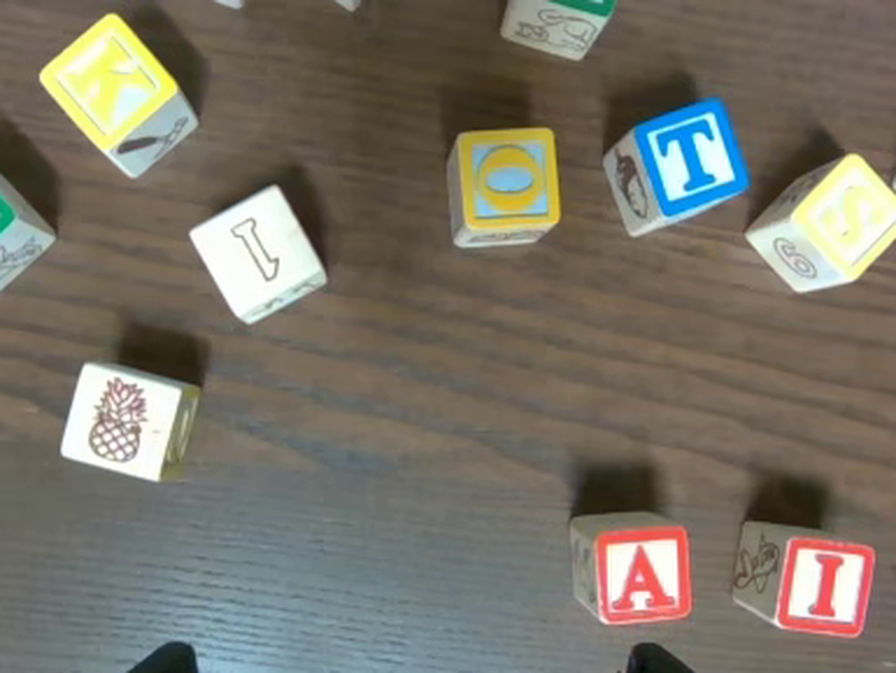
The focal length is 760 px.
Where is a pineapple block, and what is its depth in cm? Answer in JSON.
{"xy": [126, 434], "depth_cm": 22.5}
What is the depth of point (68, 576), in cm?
25.5
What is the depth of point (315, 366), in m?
0.258
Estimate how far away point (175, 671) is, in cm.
8.6
